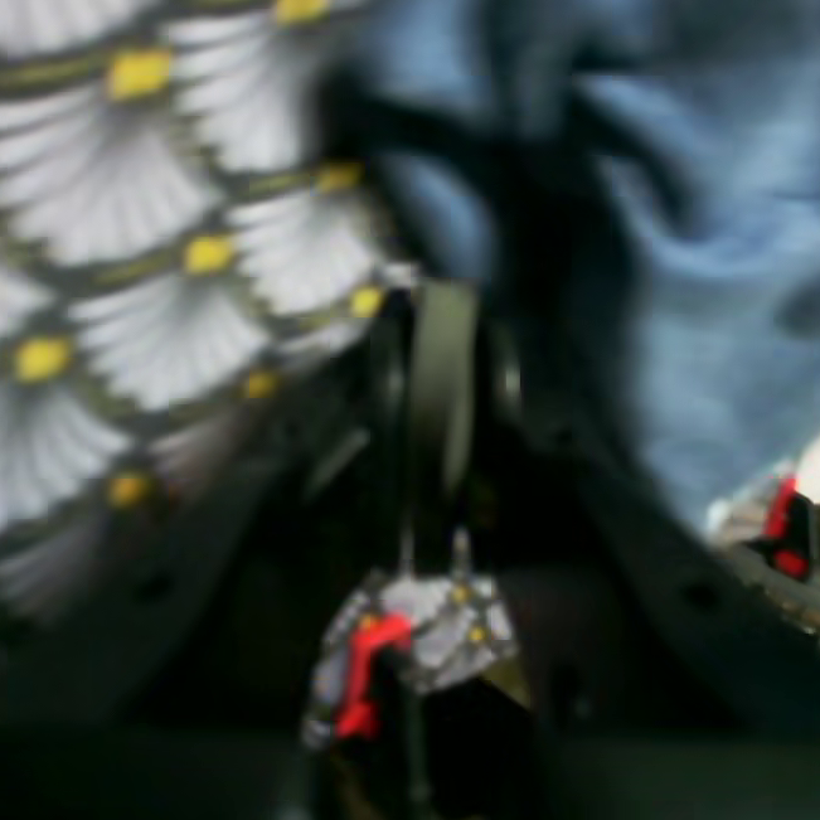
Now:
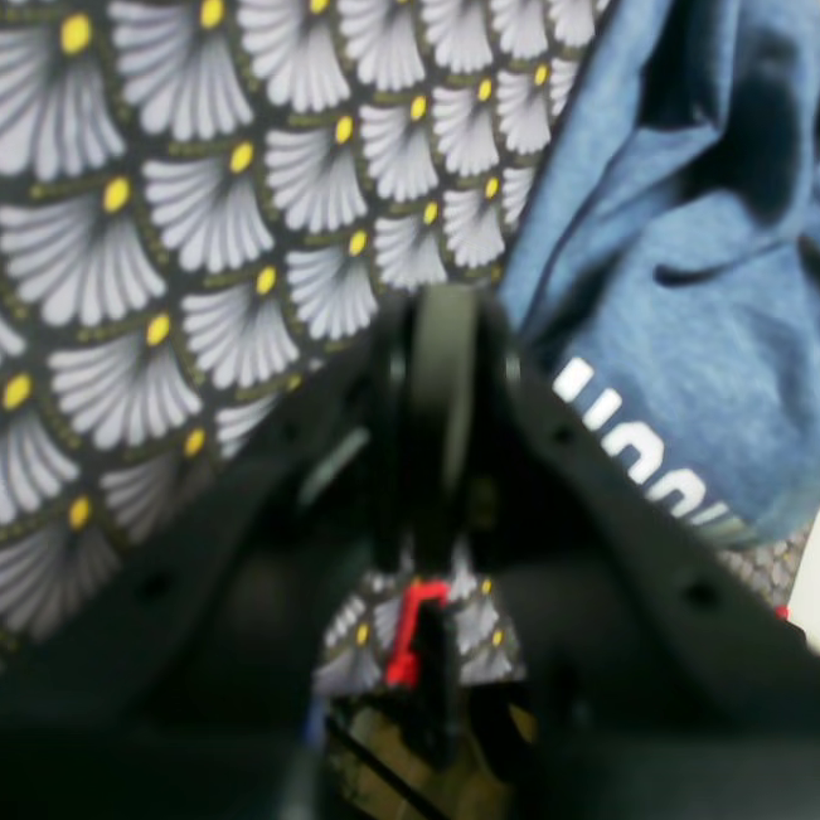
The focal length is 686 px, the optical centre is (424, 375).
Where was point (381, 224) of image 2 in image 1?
[240, 213]
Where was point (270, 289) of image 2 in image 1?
[43, 368]
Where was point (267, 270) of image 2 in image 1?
[29, 342]
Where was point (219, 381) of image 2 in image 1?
out of view
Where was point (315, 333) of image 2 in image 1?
[148, 406]
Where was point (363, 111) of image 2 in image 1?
[170, 24]
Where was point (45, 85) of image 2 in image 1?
out of view
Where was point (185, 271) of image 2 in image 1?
out of view
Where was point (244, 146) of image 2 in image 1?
out of view
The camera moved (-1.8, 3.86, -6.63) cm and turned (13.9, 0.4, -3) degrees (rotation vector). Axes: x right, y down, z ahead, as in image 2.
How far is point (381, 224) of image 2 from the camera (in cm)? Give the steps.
In image 1: (240, 213)
Lens distortion: small
With the camera's turn undone = (240, 213) rotated by (-13.9, -0.4, 3) degrees = (244, 373)
Shift in y = 373 - 224 = 149 px
Pixels from centre = 373 - 375 = -2 px
Depth = (focal length * move down - pixels from centre * move ahead) / shift = (686 * 3.86 - (-2) * (-6.63)) / 149 = (2647.96 - 13.26) / 149 = 2634.7 / 149 = 17.7 cm
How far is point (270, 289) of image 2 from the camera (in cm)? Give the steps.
In image 1: (43, 368)
Lens distortion: small
With the camera's turn undone = (43, 368) rotated by (-13.9, -0.4, 3) degrees = (24, 517)
Shift in x = 24 - 270 = -246 px
Pixels from centre = 24 - 424 = -400 px
Depth = (focal length * move right - pixels from centre * move ahead) / shift = (686 * (-1.8) - (-400) * (-6.63)) / (-246) = (-1234.8 - 2652) / (-246) = -3886.8 / (-246) = 15.8 cm
